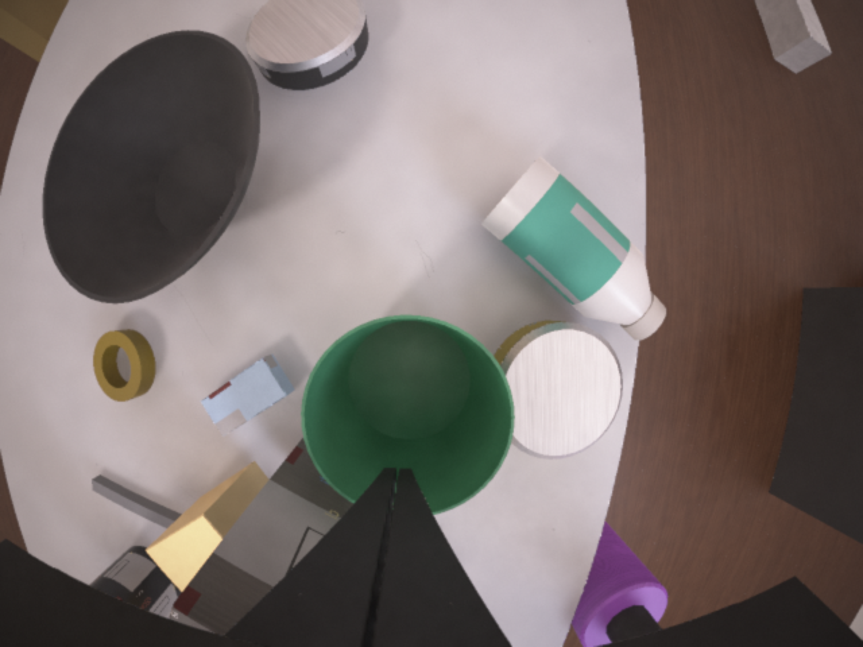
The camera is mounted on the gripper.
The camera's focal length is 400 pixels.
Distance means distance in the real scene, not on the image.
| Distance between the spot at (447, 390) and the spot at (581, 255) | 12cm |
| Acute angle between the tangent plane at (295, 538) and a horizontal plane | 90 degrees |
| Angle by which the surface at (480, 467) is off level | 87 degrees |
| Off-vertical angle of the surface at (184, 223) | 90 degrees |
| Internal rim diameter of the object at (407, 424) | 9cm |
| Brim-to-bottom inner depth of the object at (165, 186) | 8cm |
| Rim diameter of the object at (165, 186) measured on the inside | 16cm |
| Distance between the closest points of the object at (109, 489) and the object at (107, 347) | 9cm |
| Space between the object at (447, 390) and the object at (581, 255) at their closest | 6cm |
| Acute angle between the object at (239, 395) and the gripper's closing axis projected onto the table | 32 degrees |
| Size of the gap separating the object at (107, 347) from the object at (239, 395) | 5cm |
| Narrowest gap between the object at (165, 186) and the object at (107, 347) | 5cm |
